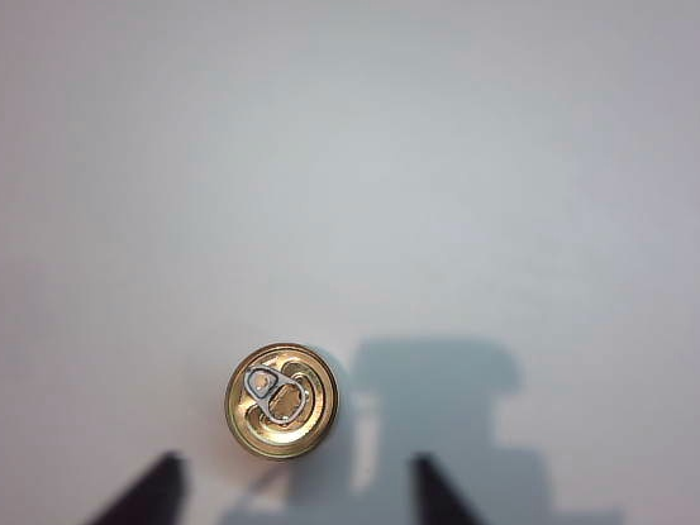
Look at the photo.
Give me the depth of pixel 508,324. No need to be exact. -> About 13 in
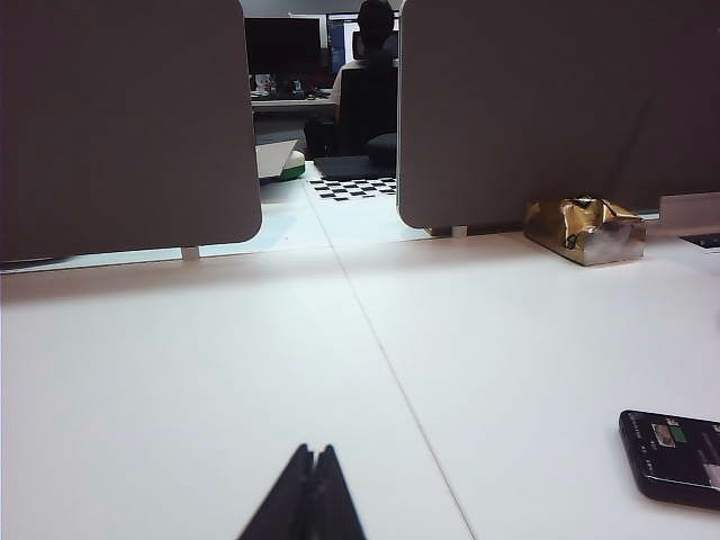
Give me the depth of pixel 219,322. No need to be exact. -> About 21 in
